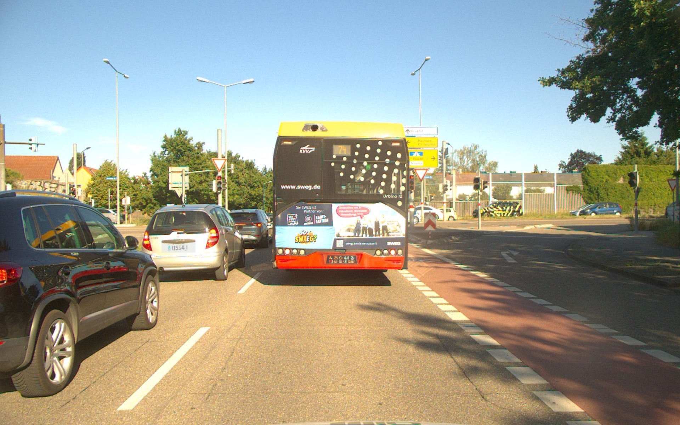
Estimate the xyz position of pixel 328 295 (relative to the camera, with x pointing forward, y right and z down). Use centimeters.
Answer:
(1011, -30, 145)

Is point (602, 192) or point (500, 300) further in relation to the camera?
point (602, 192)

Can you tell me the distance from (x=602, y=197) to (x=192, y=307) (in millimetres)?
66121

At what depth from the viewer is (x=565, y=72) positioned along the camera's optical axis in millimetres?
15656

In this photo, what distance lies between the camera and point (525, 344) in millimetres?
6505

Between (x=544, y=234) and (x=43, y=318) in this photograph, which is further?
(x=544, y=234)

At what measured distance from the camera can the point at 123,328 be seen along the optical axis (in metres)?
7.42

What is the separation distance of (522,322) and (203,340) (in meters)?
4.21

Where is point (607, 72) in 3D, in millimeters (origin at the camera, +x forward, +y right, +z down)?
(14248, 6534, -3250)

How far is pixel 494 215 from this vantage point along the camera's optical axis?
157ft

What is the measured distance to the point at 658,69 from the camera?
15.3 metres

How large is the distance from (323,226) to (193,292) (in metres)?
2.68

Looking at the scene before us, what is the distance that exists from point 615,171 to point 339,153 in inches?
2584

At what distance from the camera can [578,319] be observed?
8.02 meters

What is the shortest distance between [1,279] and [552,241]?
23.5m

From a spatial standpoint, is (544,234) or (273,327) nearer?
(273,327)

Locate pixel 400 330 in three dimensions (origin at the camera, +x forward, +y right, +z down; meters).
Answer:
(7.21, 0.69, 1.46)

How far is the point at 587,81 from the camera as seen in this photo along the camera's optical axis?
45.8 feet

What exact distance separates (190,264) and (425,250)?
10.5 m

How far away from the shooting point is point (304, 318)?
26.1 ft

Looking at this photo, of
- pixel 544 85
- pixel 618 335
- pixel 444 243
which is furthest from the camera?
pixel 444 243

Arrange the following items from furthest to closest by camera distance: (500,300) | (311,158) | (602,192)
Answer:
(602,192)
(311,158)
(500,300)

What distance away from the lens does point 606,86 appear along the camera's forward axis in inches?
638
